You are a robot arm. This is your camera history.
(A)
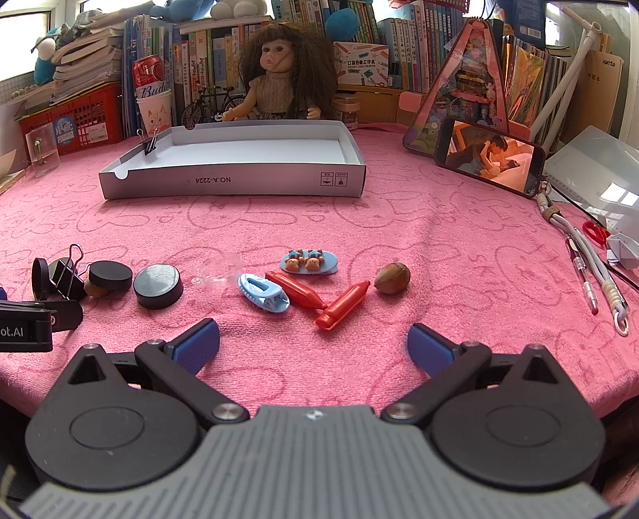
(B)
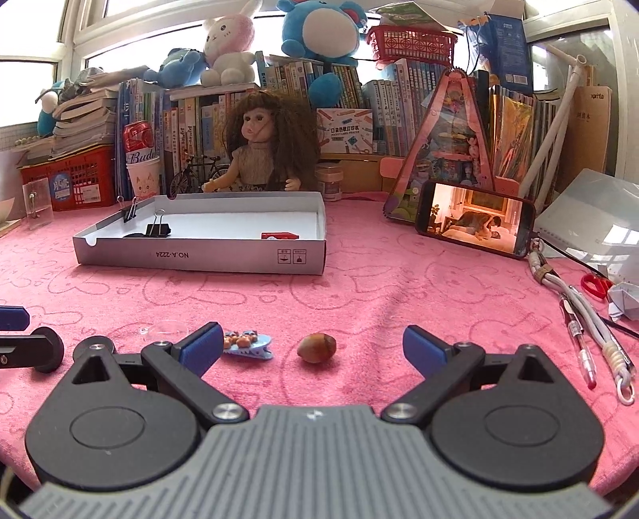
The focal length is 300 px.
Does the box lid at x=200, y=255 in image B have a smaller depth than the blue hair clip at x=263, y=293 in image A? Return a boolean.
false

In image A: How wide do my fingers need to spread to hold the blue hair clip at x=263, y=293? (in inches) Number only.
0.7

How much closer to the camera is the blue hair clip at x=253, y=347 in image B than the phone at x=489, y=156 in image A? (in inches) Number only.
7.6

